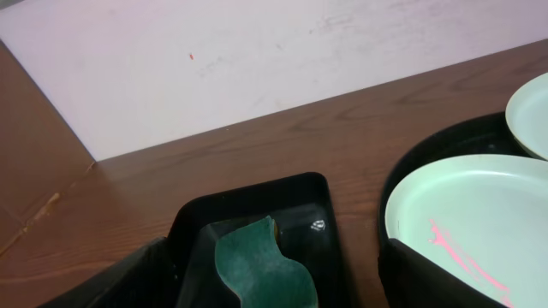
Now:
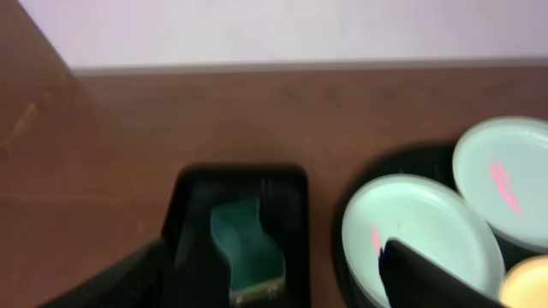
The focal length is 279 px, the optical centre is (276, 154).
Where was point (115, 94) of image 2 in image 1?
[131, 170]
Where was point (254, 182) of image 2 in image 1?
[269, 209]
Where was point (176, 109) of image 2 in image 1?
[187, 167]
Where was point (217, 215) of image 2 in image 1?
[223, 244]
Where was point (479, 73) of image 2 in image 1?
[500, 62]
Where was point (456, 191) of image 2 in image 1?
[533, 160]
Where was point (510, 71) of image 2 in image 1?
[538, 51]
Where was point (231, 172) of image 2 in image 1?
[239, 200]
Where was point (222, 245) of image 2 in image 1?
[228, 279]
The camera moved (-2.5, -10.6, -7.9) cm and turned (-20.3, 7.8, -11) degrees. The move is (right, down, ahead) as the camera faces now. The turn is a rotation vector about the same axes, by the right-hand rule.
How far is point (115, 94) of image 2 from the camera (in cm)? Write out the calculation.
Same point in image 1: (131, 170)
Lens distortion: small
Without the rotation = (131, 170) rotated by (20.3, -7.8, 11) degrees = (77, 28)
Disparity in y = 28 - 94 = -66 px
Pixels from centre = 28 - 154 = -126 px
Depth = (focal length * move down - pixels from centre * move ahead) / disparity = (279 * (-10.6) - (-126) * (-7.9)) / (-66) = (-2957.4 - 995.4) / (-66) = -3952.8 / (-66) = 59.9 cm
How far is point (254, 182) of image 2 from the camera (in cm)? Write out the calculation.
Same point in image 1: (269, 209)
Lens distortion: small
Without the rotation = (269, 209) rotated by (20.3, -7.8, 11) degrees = (230, 103)
Disparity in y = 103 - 182 = -79 px
Pixels from centre = 103 - 154 = -51 px
Depth = (focal length * move down - pixels from centre * move ahead) / disparity = (279 * (-10.6) - (-51) * (-7.9)) / (-79) = (-2957.4 - 402.9) / (-79) = -3360.3 / (-79) = 42.5 cm
